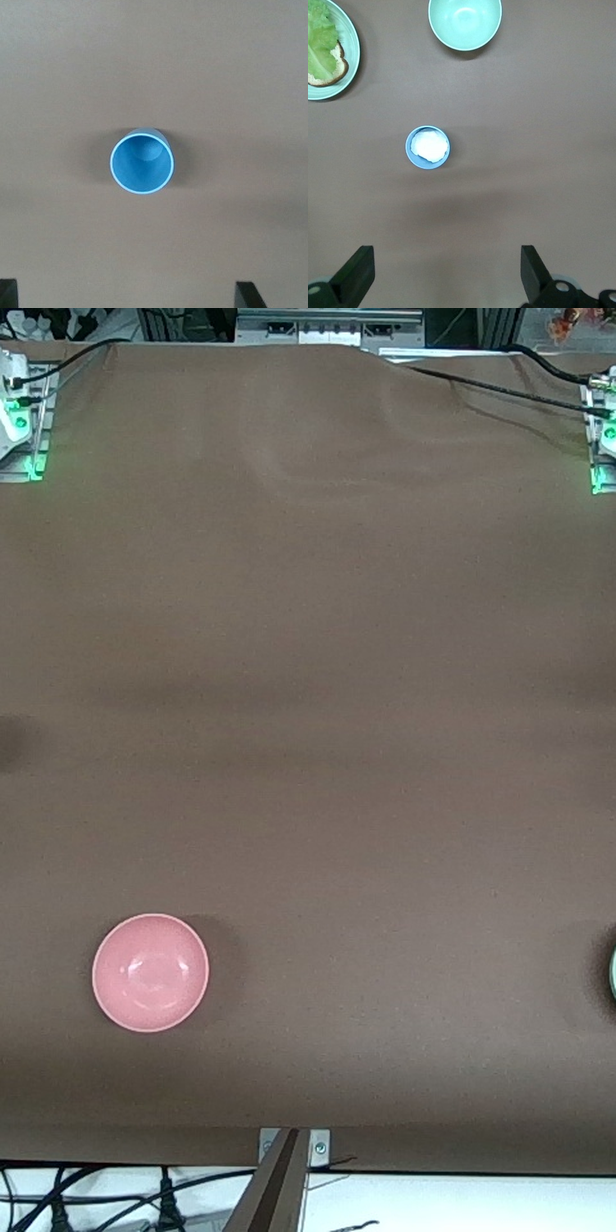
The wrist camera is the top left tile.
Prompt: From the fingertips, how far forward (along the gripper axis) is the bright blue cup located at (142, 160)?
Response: approximately 40.1 cm

